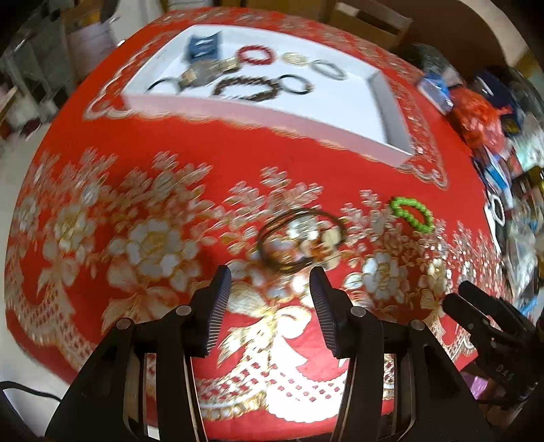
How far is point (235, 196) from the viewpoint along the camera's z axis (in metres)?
0.17

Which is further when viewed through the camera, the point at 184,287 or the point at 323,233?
the point at 323,233

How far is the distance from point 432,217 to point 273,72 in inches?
11.32

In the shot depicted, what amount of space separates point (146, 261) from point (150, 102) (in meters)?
0.16

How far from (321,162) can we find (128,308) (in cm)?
22.2

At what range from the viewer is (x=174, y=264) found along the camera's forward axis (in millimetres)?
148

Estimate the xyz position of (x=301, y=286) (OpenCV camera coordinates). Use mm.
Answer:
(25, 51, 162)

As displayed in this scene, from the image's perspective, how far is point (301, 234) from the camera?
0.17m

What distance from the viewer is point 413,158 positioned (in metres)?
0.24

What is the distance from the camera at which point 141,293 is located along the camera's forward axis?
5.33 inches

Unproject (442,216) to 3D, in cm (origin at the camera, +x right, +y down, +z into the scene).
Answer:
(24.9, -0.9, 22.5)

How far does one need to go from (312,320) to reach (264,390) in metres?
0.07

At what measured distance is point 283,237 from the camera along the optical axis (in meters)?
0.17

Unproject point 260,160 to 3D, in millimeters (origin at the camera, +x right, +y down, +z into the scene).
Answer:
(-8, -58, 189)

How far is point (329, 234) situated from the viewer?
17.5 cm

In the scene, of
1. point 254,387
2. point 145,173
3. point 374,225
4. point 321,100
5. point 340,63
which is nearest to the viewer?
point 254,387

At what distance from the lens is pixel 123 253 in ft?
0.46

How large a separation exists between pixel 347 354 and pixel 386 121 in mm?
308

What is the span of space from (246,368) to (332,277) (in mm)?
103

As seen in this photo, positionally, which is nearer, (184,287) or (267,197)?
(184,287)

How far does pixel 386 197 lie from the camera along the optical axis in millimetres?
208

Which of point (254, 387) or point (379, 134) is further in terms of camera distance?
point (379, 134)

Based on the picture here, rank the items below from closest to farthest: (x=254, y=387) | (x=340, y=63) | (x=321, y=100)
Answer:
1. (x=254, y=387)
2. (x=321, y=100)
3. (x=340, y=63)
